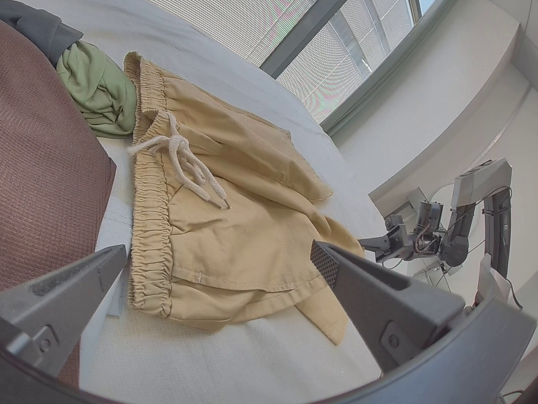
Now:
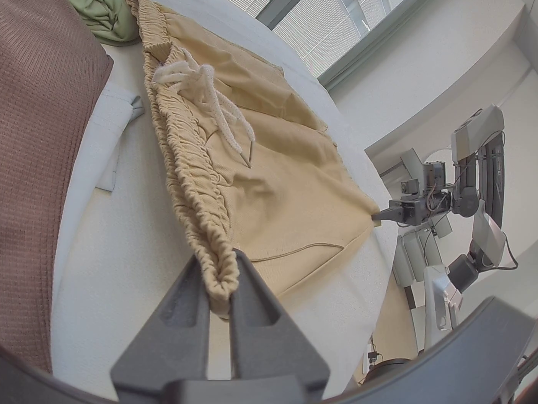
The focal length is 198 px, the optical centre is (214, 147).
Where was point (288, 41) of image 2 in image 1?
[292, 88]
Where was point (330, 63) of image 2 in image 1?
[333, 107]
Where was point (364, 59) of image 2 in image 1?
[366, 101]
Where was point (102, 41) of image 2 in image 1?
[104, 135]
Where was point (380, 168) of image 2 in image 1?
[385, 210]
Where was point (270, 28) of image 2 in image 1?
[274, 77]
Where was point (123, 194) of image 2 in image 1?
[129, 319]
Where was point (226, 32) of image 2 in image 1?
[231, 97]
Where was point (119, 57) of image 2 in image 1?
[122, 154]
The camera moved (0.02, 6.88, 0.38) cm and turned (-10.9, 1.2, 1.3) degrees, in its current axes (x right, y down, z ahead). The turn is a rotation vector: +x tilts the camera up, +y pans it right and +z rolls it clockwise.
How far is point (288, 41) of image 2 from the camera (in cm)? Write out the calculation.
Match in image 1: (292, 88)
Lens distortion: too large to triangulate
Estimated depth ≈ 148.2 cm
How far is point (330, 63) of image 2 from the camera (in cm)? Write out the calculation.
Match in image 1: (333, 107)
Lens distortion: too large to triangulate
Estimated depth ≈ 178.8 cm
